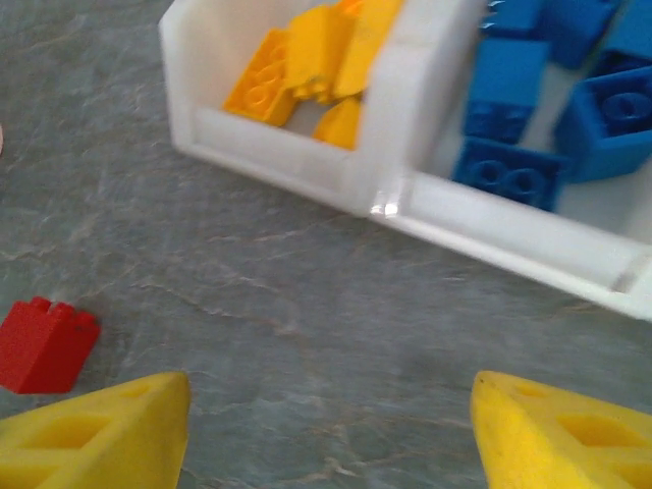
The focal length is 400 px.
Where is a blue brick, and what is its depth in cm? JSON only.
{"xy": [528, 177], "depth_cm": 18.4}
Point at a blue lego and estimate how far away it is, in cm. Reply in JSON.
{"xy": [603, 129], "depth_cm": 16.6}
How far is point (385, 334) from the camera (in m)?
0.20
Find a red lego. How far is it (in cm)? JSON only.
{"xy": [46, 343], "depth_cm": 19.8}
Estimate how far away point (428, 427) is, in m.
0.18
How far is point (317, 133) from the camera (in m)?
0.23
